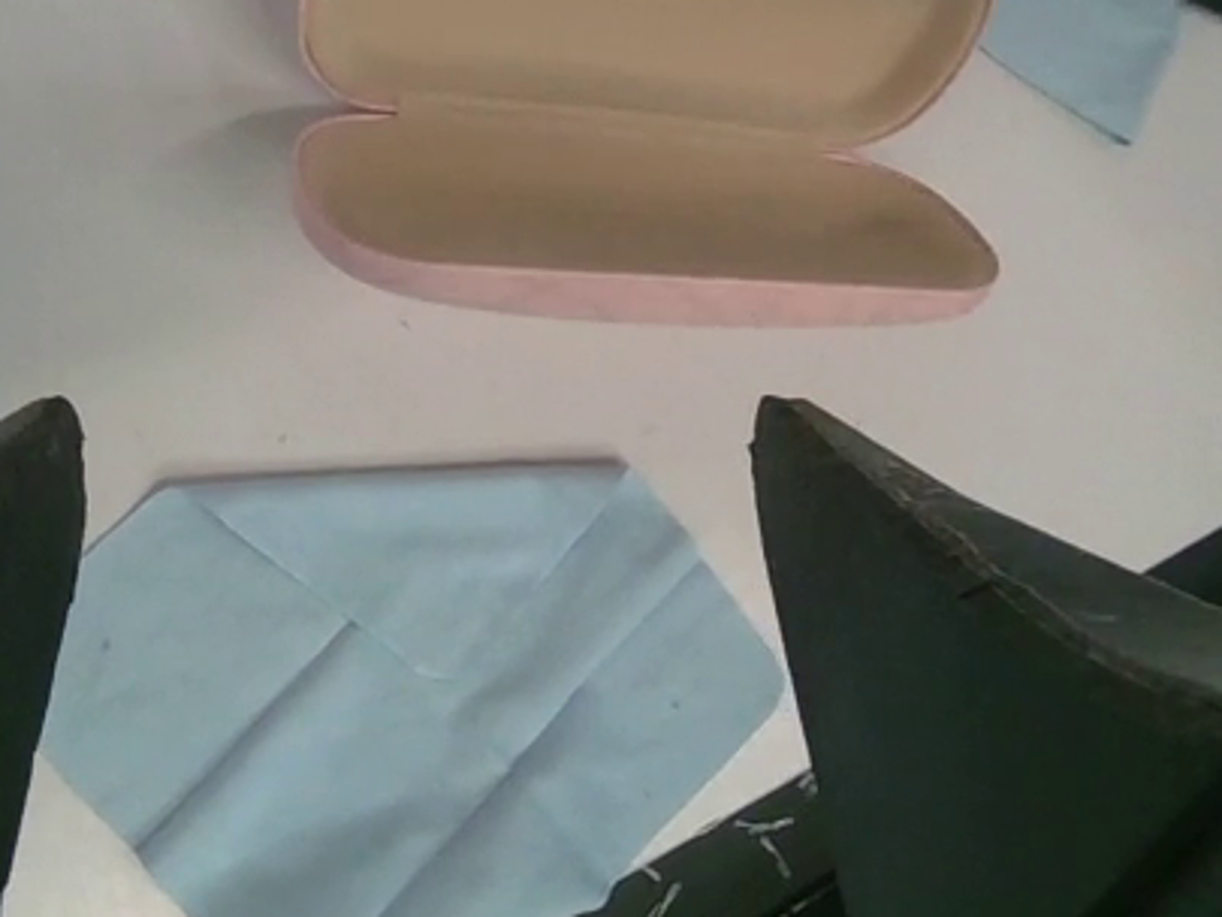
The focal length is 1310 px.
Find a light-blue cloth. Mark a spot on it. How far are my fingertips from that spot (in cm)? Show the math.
Where the fingertips would meet: at (416, 431), depth ≈ 14.9 cm
Light-blue cloth: at (420, 674), depth ≈ 28.4 cm
Forward = object depth - fingertip depth = 28.4 - 14.9 = 13.5 cm
Right of the fingertips ≈ -0.1 cm
Down from the fingertips ≈ 6.9 cm
Total distance = √(forward² + right² + down²) = √(13.5² + (-0.1)² + 6.9²) = 15.2 cm
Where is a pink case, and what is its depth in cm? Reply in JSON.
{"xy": [617, 49], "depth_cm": 29.7}
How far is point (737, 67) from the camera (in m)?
0.31
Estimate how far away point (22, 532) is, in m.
0.12
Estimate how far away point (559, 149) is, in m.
0.30
